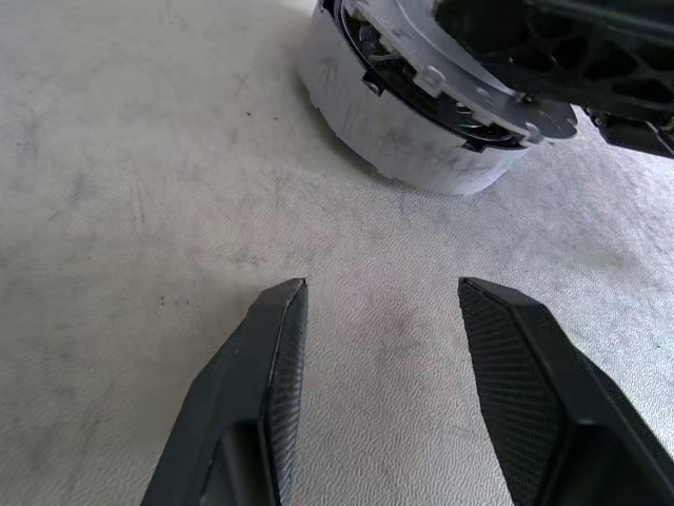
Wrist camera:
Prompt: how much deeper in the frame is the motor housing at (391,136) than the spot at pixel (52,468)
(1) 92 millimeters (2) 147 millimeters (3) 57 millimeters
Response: 3

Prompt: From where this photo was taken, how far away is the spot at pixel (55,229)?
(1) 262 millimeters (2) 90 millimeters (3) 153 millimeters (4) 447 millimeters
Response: 2

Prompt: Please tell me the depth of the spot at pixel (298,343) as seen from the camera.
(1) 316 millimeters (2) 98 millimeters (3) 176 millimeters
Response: 2

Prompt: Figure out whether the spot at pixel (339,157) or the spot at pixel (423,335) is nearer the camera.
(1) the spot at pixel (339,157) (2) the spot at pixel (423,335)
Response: 2

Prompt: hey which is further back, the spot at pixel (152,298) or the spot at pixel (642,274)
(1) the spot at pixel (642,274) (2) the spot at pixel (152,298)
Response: 1

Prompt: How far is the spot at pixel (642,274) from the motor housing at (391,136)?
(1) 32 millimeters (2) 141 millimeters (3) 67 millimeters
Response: 2

